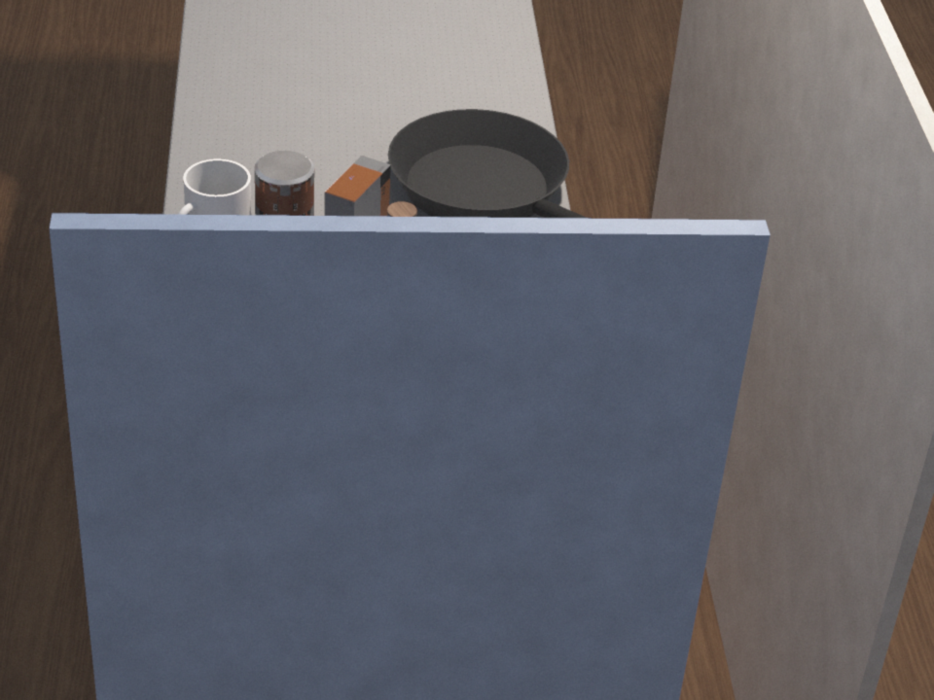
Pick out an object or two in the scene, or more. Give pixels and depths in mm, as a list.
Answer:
- pan [480, 165]: 2552 mm

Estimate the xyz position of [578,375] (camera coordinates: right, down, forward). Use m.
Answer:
(0.091, 0.021, 1.546)

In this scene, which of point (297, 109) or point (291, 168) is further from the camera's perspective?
point (297, 109)

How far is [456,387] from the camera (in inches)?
60.83

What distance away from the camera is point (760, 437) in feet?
9.027

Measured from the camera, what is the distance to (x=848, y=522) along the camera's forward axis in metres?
2.304

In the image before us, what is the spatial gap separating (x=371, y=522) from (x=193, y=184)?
82.8 cm

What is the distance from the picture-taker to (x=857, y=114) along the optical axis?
2.274 metres

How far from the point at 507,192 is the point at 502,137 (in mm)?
114

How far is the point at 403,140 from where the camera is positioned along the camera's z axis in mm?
2532

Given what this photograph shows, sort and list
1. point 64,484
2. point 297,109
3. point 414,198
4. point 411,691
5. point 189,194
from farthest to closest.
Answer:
1. point 64,484
2. point 297,109
3. point 414,198
4. point 189,194
5. point 411,691

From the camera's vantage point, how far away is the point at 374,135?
2602 mm

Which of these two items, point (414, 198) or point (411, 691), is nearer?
point (411, 691)

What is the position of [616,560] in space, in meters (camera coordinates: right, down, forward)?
(0.133, 0.188, 1.686)

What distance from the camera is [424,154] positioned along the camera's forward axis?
2.563 meters

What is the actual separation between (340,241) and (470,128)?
116.7 centimetres

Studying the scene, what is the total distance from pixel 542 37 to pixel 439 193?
202.6 cm

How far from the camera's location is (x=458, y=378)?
1.539 metres
